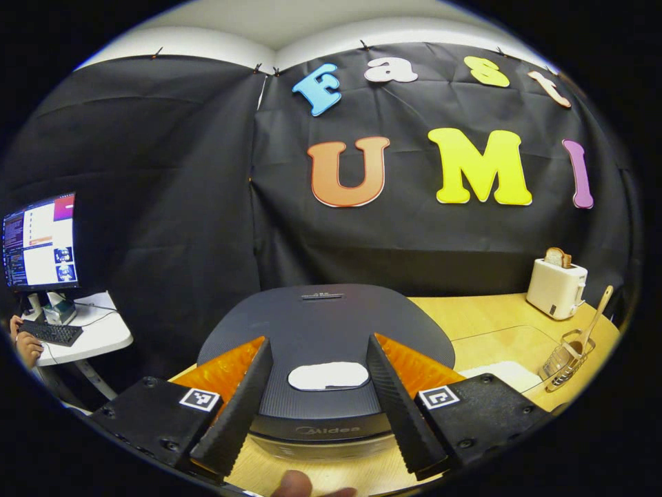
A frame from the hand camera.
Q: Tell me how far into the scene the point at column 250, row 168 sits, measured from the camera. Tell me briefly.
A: The point at column 250, row 168 appears at a camera distance of 893mm.
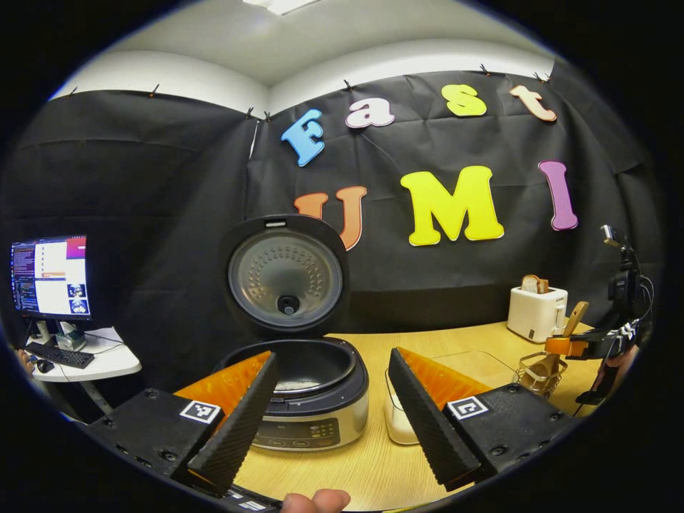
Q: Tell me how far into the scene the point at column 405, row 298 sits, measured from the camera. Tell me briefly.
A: The point at column 405, row 298 appears at a camera distance of 749mm.
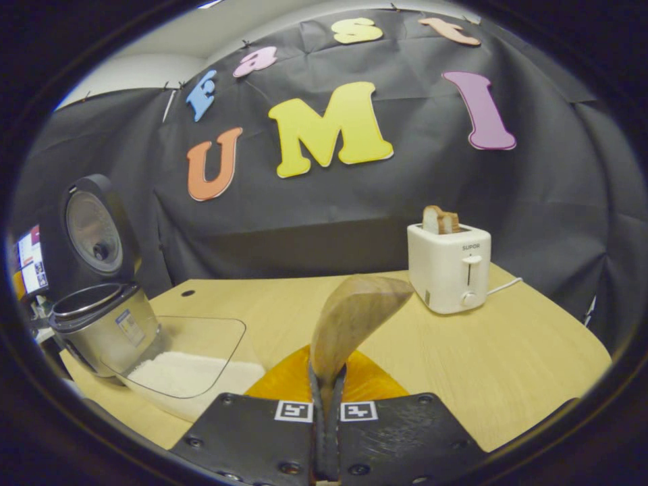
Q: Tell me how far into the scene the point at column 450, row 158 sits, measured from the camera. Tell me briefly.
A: The point at column 450, row 158 appears at a camera distance of 430mm.
